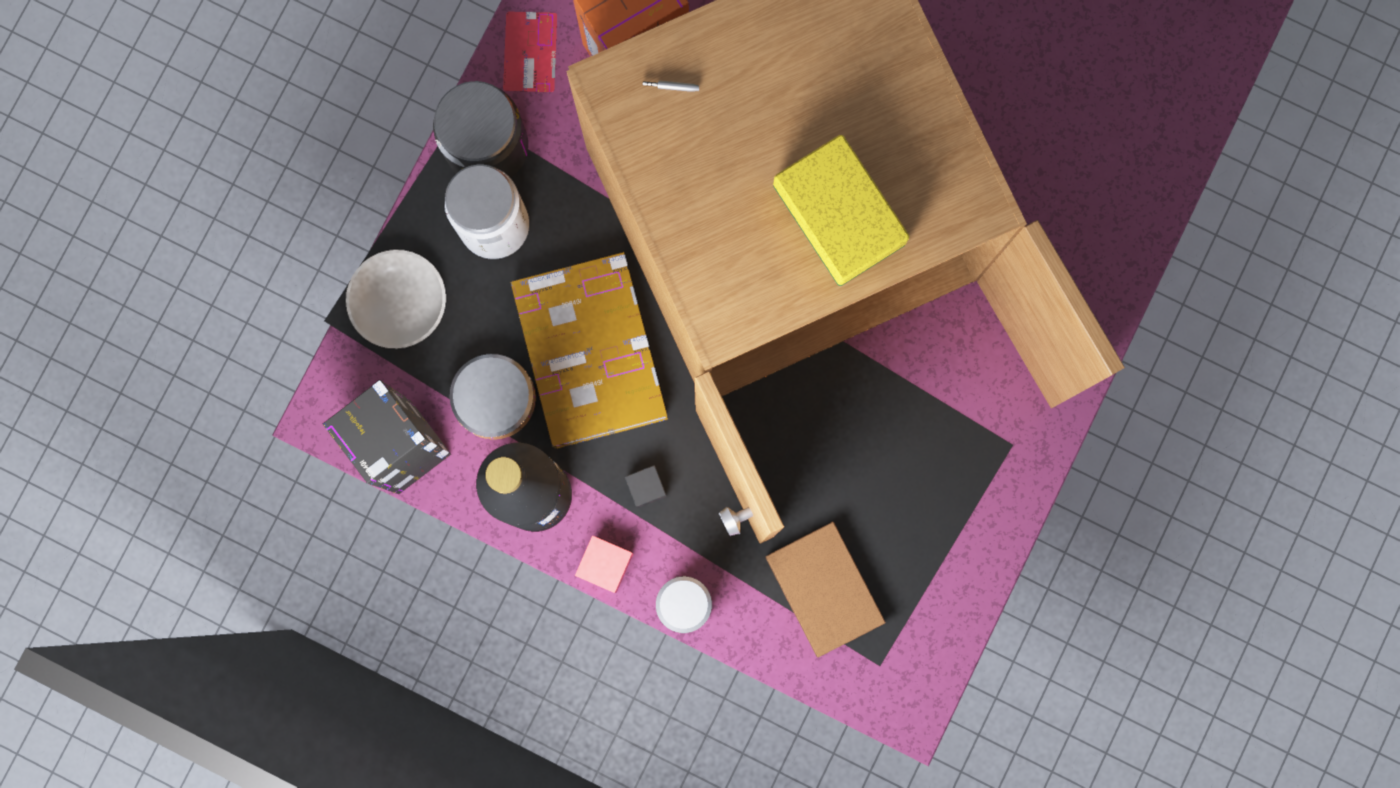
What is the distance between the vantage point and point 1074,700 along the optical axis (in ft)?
8.076

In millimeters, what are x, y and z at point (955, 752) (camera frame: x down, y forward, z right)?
(485, 2454, 346)

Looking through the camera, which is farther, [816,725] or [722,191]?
[816,725]

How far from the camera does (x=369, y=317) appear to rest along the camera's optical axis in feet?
6.166

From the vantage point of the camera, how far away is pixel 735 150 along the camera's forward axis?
5.306 ft

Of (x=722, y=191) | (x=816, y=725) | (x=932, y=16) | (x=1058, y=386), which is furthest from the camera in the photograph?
(x=816, y=725)

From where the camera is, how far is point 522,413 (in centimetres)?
183.9

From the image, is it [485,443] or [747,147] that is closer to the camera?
[747,147]

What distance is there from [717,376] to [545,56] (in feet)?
1.269

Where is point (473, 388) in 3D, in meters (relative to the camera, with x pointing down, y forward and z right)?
(-0.006, 1.842, -0.230)

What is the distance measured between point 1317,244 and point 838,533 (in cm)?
106.4

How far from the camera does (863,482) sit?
6.121ft

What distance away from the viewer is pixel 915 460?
1868 mm

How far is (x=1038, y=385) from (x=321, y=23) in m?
1.242

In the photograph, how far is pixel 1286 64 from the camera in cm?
256.1

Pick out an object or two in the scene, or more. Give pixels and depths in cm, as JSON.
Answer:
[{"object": "bottle", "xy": [523, 487], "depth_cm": 161.1}, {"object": "jar", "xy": [480, 128], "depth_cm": 180.3}]

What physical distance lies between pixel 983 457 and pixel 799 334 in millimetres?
228

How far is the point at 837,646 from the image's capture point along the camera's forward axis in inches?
71.66
